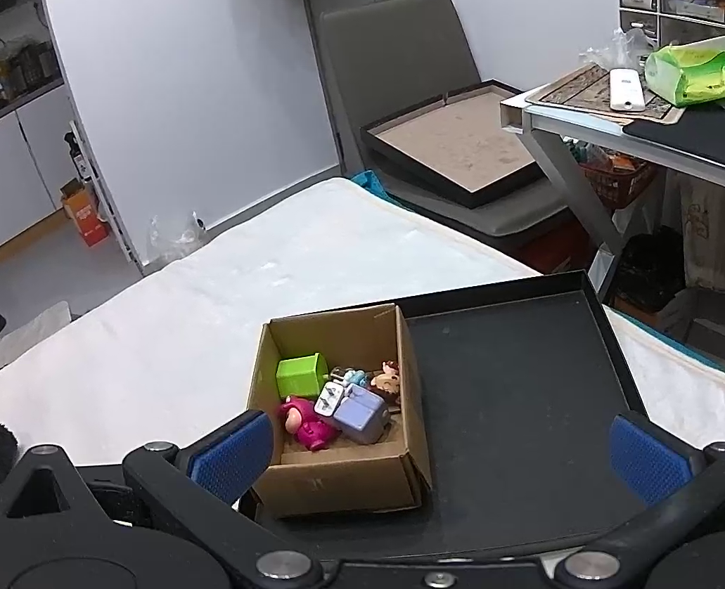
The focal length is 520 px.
Is the distance from the camera to point (145, 131) smaller than the distance from the camera to point (711, 320)? Return a boolean. -> False
Estimate how far point (721, 153) lies from point (95, 214) in the physical scene. Round it. Don't use digits. -> Two hundred forty-one centimetres
How far is point (441, 504) from me, looking through this camera? Round it. Don't use digits. -> Forty-seven centimetres
